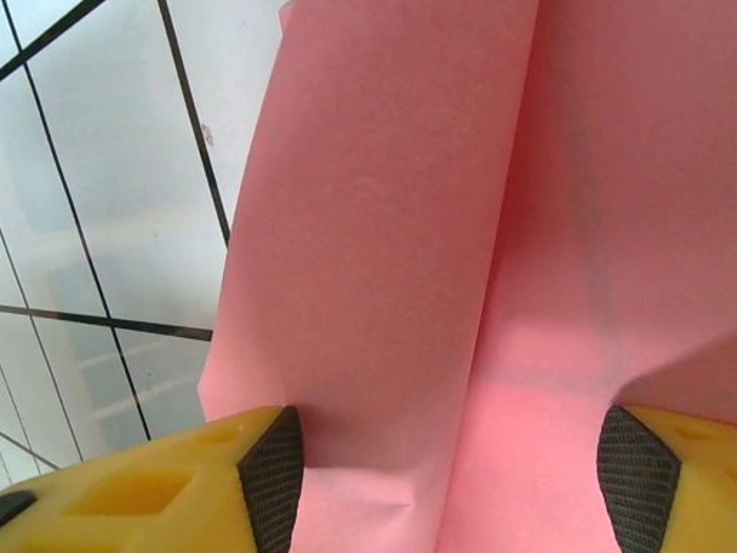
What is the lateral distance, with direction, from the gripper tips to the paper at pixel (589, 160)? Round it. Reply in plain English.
The lateral shift required before the jaws line up with the paper at pixel (589, 160) is 2 centimetres right.
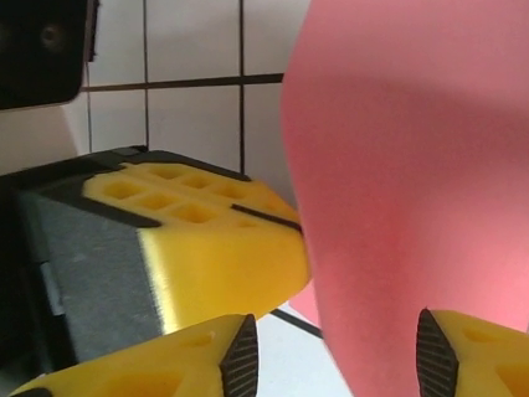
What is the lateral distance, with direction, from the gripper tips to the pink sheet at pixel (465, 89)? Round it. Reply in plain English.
The lateral shift required before the jaws line up with the pink sheet is 4 centimetres right.
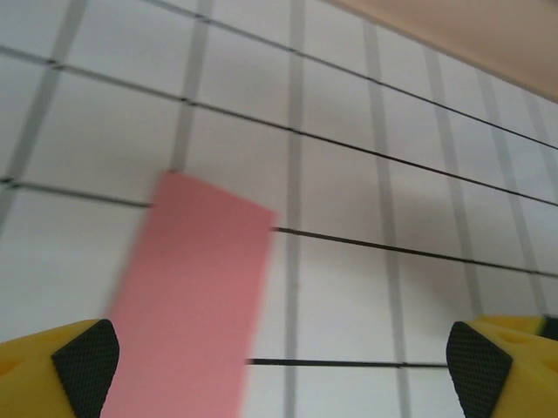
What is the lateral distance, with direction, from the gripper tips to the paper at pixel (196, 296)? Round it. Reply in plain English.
The lateral shift required before the jaws line up with the paper at pixel (196, 296) is 6 centimetres left.
